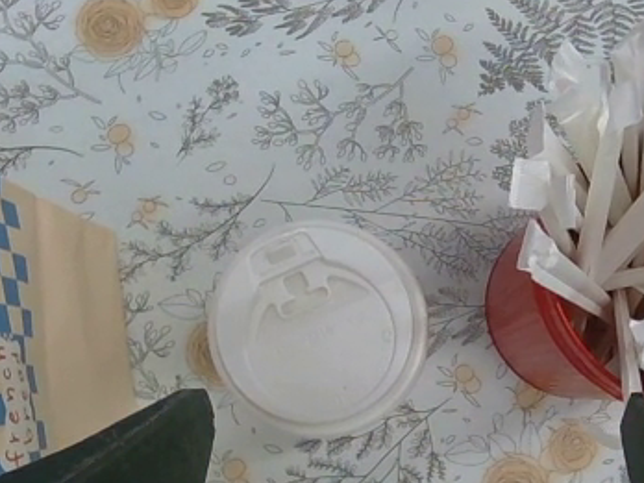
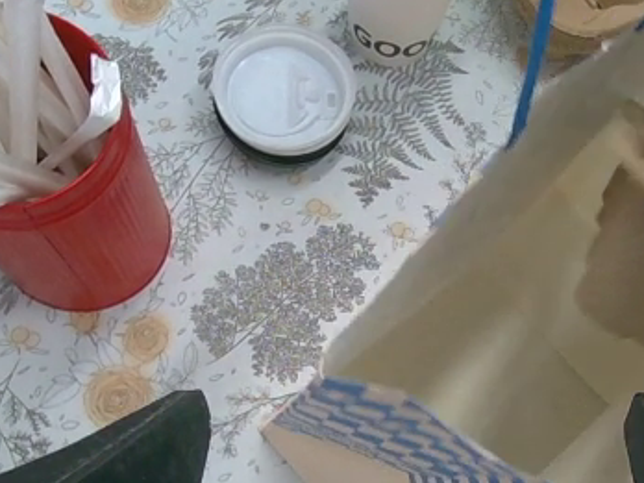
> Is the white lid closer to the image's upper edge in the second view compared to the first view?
Yes.
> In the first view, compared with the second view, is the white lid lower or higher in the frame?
Lower.
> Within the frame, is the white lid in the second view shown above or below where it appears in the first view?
Above.
